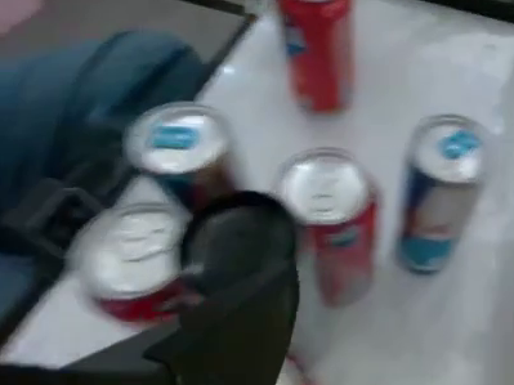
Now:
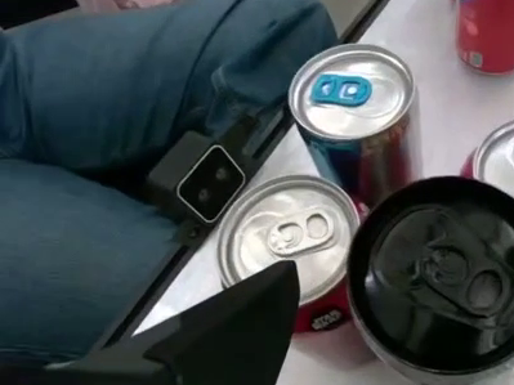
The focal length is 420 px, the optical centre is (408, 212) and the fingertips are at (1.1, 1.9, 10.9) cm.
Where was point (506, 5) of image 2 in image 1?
[320, 63]
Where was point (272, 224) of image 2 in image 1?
[124, 240]
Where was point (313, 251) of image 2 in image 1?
[157, 255]
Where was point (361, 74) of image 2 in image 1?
[188, 124]
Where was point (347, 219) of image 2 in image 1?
[178, 230]
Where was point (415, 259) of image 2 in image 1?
[218, 249]
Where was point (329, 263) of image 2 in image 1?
[169, 262]
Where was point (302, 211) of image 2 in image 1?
[147, 228]
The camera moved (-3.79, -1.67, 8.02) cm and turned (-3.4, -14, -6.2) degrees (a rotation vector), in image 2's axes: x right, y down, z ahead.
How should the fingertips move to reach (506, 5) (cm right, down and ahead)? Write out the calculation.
Same point in image 1: (320, 63)
Lens distortion: small
Corrected for the turn = (320, 63) rotated by (3.4, 14, 6.2) degrees = (441, 34)
Shift in x = 441 - 506 = -65 px
Pixels from centre = 441 - 408 = 33 px
Depth = (focal length * move right - pixels from centre * move ahead) / shift = (420 * (-3.79) - 33 * 8.02) / (-65) = (-1591.8 - 264.66) / (-65) = -1856.46 / (-65) = 28.6 cm
Right of the camera: about 6.8 cm
Down from the camera: about -14.2 cm
Offset = (right, down, depth) - fingertips = (6.8, -14.2, 28.6) - (1.1, 1.9, 10.9) = (5.7, -16.1, 17.7) cm
If I closed now, would that point be between the fingertips? no
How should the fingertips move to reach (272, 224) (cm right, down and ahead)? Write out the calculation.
Same point in image 1: (124, 240)
Lens distortion: small
Corrected for the turn = (124, 240) rotated by (3.4, 14, 6.2) degrees = (255, 191)
Shift in y = 191 - 224 = -33 px
Pixels from centre = 191 - 212 = -21 px
Depth = (focal length * move down - pixels from centre * move ahead) / shift = (420 * (-1.67) - (-21) * 8.02) / (-33) = (-701.4 - (-168.42)) / (-33) = -532.98 / (-33) = 16.2 cm
Right of the camera = (x - centre x) * depth / focal length = (272 - 408) * 16.2 / 420 = -5.2 cm
Down from the camera = (y - centre y) * depth / focal length = (224 - 212) * 16.2 / 420 = 0.5 cm
Offset = (right, down, depth) - fingertips = (-5.2, 0.5, 16.2) - (1.1, 1.9, 10.9) = (-6.3, -1.4, 5.3) cm
If I closed now, would that point be between the fingertips? no
